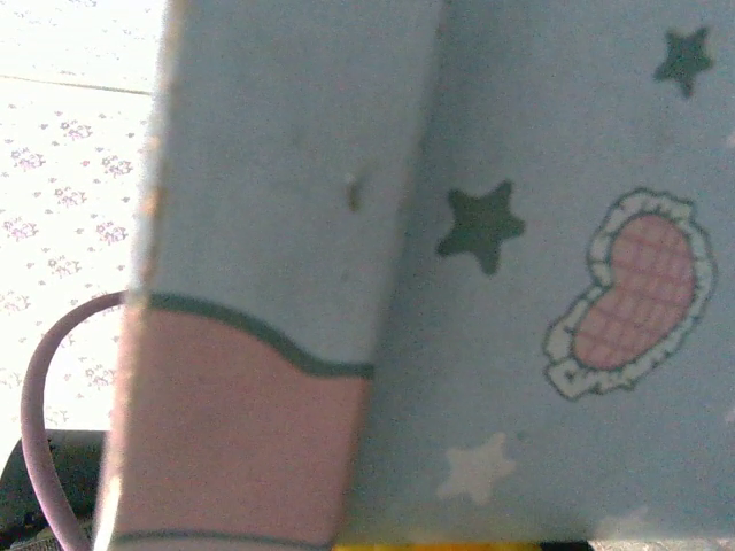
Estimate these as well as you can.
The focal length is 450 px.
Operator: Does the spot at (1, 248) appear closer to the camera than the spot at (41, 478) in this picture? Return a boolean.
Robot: false
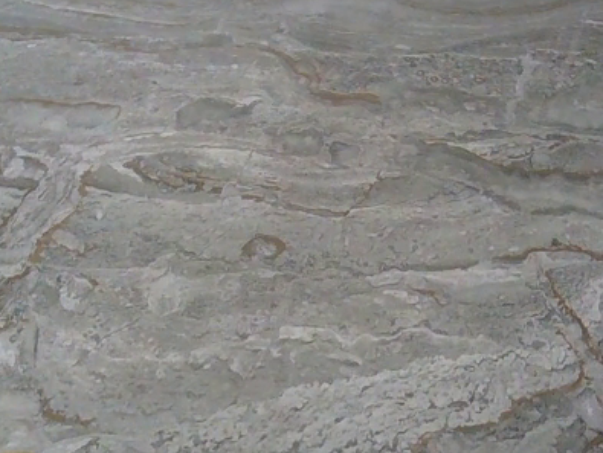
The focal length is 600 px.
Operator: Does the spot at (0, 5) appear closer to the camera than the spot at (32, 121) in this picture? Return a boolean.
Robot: false
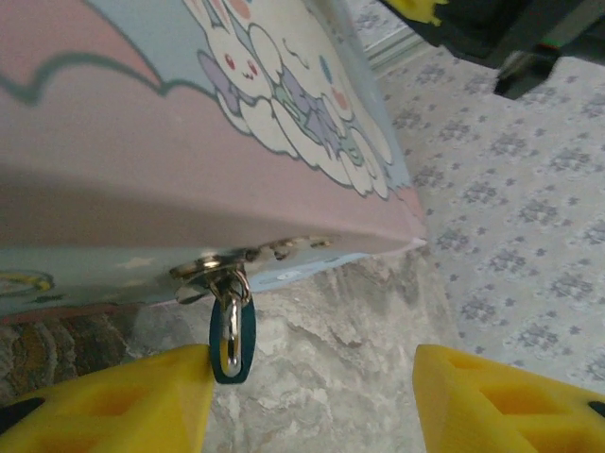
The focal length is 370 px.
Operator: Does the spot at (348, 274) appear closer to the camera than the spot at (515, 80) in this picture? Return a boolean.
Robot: false
